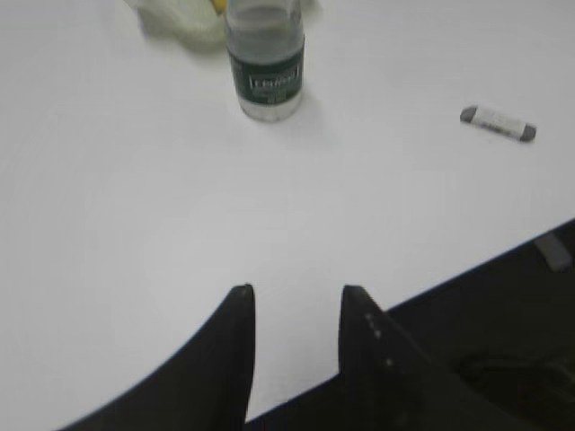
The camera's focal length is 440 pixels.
Who's farther from the camera here, the desk near [135, 180] or the surface at [36, 50]? Answer: the surface at [36, 50]
What's the as-the-crow-flies distance from the surface at [436, 41] to the surface at [444, 13]? Answer: approx. 4.4 centimetres
In the actual world, the desk near [135, 180] is how far from the surface at [251, 352]? Answer: approx. 30.4 centimetres
Any idea how far the surface at [36, 50] is from the surface at [179, 244]? Answer: approx. 27.3 centimetres
From the camera, how far is the surface at [411, 118]? Answer: approx. 41.1 centimetres
Compared with the surface at [436, 41], is the surface at [179, 244] closer to the camera? Return a boolean. Answer: true
